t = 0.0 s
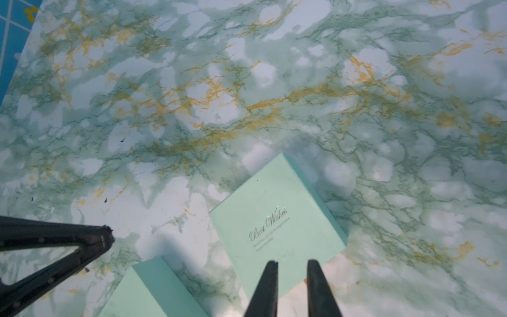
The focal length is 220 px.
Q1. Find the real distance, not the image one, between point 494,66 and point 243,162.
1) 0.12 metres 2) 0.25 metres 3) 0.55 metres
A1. 2

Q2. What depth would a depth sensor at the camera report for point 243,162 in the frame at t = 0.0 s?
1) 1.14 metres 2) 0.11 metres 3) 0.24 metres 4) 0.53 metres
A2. 3

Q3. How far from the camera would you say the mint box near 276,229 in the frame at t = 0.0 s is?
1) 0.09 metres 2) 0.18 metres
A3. 2

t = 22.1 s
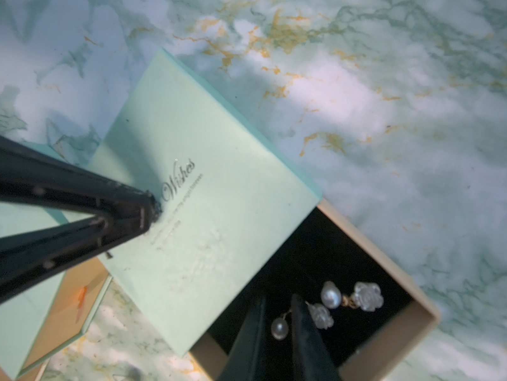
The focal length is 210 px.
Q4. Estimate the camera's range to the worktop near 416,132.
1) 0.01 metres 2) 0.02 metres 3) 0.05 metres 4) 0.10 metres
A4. 4

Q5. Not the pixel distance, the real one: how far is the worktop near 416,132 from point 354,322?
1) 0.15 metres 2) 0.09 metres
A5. 2

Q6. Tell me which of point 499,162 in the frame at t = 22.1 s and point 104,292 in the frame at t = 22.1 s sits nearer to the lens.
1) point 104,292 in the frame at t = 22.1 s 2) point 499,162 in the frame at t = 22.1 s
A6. 2

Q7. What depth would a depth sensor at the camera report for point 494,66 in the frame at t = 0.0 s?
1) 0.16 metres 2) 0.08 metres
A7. 1

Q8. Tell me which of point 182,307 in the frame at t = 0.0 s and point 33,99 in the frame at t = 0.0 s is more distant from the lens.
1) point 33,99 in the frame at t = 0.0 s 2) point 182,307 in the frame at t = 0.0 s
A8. 1

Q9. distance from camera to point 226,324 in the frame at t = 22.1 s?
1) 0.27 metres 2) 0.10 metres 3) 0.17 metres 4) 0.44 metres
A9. 2

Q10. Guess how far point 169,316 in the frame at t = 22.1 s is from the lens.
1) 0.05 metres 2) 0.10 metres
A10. 2

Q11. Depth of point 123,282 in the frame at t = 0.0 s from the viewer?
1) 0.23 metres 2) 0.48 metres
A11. 1

